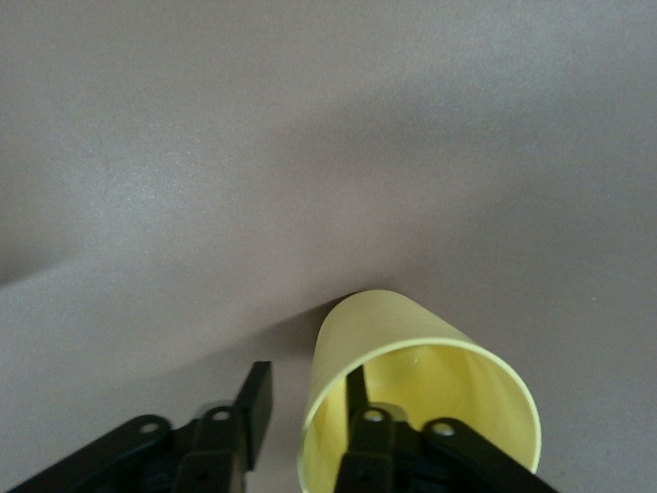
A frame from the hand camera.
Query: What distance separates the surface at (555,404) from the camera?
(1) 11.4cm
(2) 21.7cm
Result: (2)
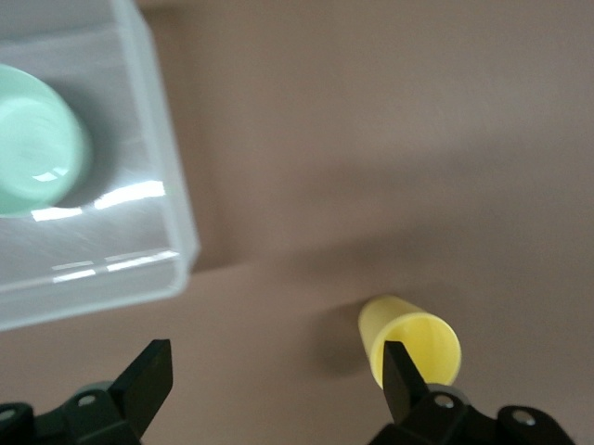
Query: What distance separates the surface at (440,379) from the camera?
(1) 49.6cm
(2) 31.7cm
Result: (2)
